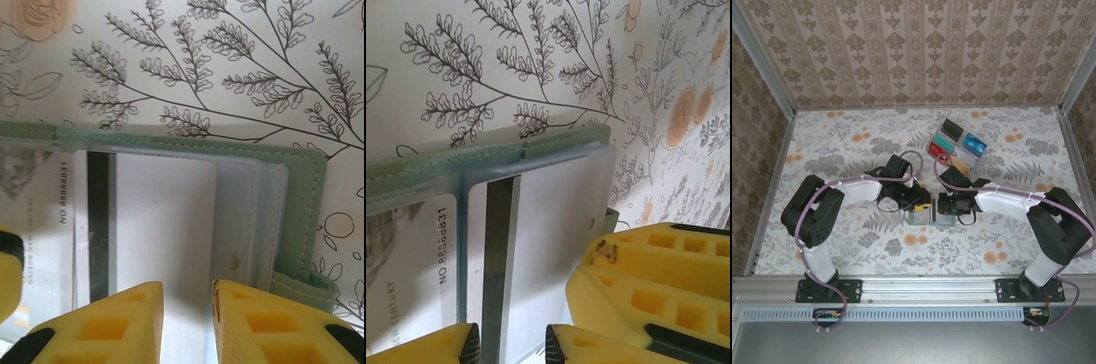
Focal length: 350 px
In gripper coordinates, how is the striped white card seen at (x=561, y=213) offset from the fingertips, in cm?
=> 1.8 to the right, 1.6 up, 4.5 forward
